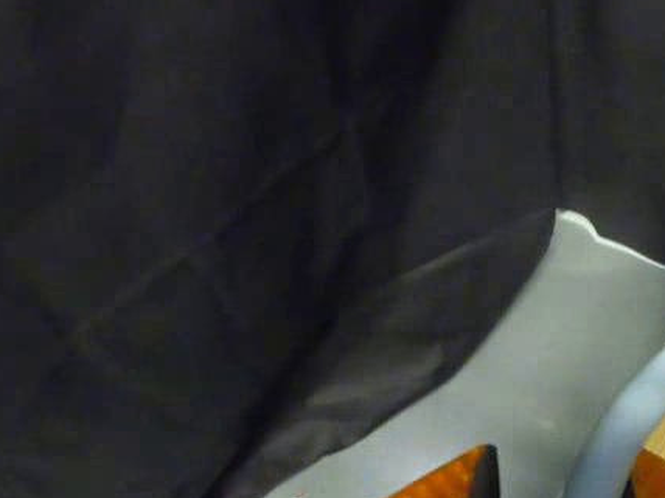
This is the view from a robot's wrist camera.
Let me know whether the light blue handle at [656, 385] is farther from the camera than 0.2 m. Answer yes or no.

no

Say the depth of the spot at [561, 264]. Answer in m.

0.841 m

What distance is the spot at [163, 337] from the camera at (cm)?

48.2 cm

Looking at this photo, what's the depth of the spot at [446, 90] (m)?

0.552 m

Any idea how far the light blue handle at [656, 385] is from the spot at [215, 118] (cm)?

35.8 cm

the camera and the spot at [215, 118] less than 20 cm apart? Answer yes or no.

no

